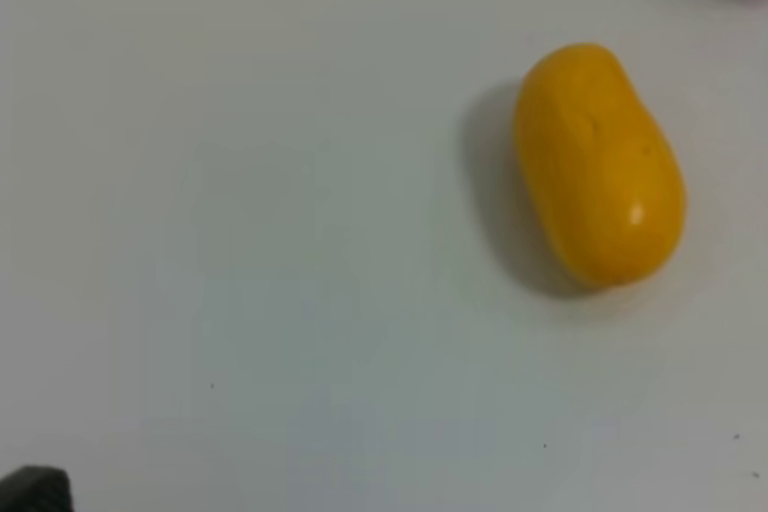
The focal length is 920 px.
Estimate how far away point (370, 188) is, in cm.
41.8
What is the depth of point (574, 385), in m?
0.37
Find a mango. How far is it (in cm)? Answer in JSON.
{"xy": [602, 174], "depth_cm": 35.8}
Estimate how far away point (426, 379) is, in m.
0.37
